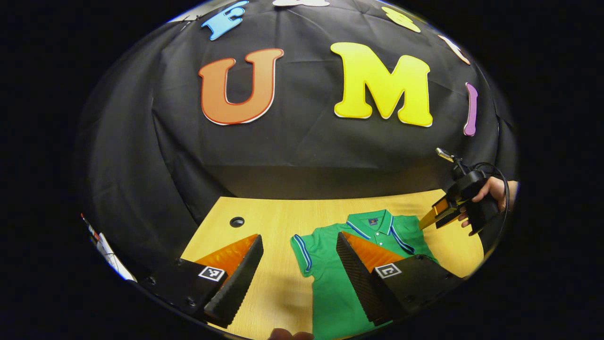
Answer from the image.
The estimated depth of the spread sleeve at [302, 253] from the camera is 33.8 centimeters.
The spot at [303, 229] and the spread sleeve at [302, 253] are 10.5 centimeters apart.
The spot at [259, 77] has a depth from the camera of 32.8 centimeters.
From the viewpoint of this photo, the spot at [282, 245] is 38.0 centimeters away.
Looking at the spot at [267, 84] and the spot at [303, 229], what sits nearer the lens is the spot at [267, 84].
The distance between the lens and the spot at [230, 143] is 42.7 centimeters.
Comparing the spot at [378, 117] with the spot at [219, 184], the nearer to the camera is the spot at [378, 117].
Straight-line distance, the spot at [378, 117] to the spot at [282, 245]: 48.9 centimeters.
